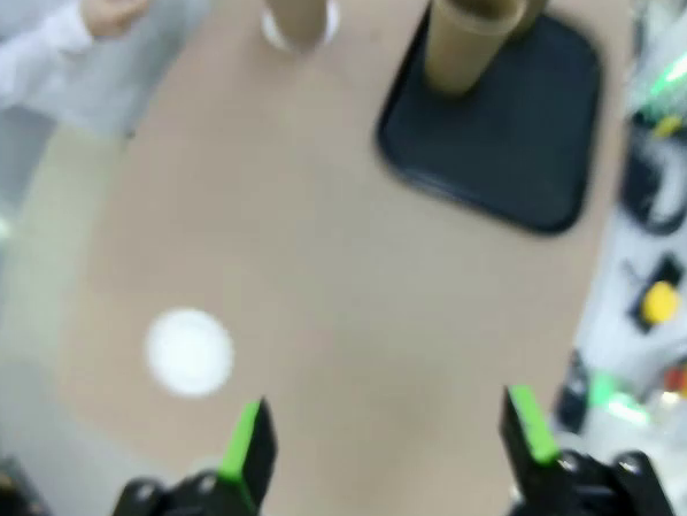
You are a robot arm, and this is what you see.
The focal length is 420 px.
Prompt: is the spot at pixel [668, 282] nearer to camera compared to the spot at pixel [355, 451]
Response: No

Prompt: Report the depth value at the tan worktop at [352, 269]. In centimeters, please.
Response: 46.4 centimeters

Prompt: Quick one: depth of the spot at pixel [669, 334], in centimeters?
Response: 56.1 centimeters

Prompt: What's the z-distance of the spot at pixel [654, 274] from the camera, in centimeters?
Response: 57.4 centimeters

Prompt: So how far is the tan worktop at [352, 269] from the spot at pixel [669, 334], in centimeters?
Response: 57.2 centimeters

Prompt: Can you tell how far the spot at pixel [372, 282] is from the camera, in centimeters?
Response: 46.1 centimeters

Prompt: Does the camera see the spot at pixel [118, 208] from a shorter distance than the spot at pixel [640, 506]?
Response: No

